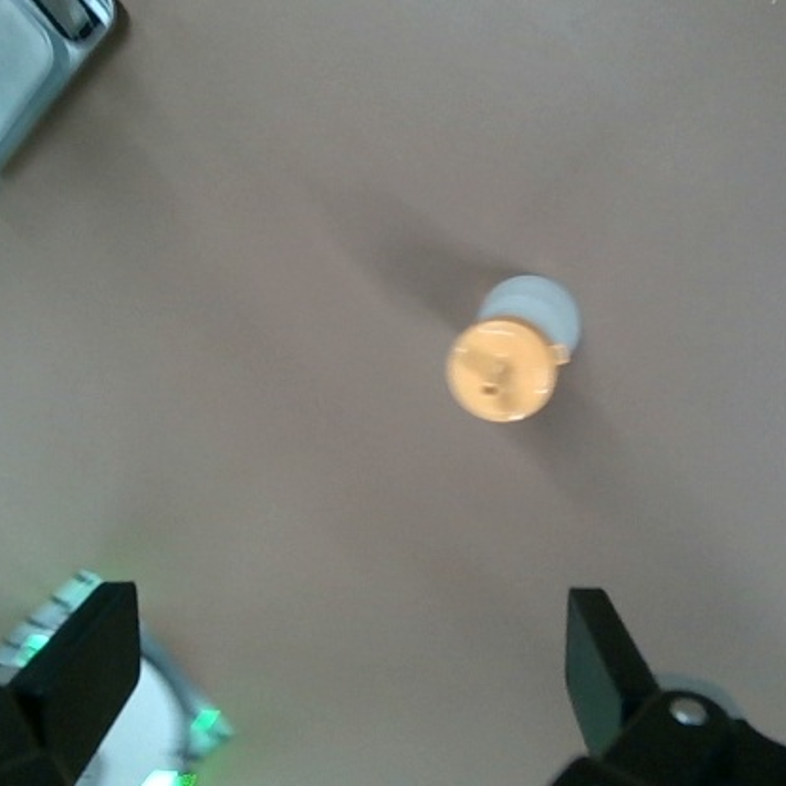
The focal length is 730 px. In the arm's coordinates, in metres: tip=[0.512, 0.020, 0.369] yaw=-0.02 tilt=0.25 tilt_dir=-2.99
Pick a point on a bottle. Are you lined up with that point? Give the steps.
Bottle: at (514, 361)
Where the gripper would land: (487, 387)
Error right in the image: about 0.014 m
Error up in the image: about 0.013 m
Image right, in the arm's axes = (cos(yaw), sin(yaw)) = (cos(-0.02), sin(-0.02)) = (1.000, -0.020)
Image up, in the arm's axes = (-sin(yaw), cos(yaw)) = (0.020, 1.000)
Move = error right * image right + error up * image up = 0.014 * (1.000, -0.020) + 0.013 * (0.020, 1.000) = (0.014, 0.013) m
Goal = tip + move = (0.512, 0.020) + (0.014, 0.013) = (0.526, 0.033) m
Length of the move = sqrt(0.014^2 + 0.013^2) = 0.019 m
Lined up (within 0.02 m)? 0.019 < 0.02, so yes
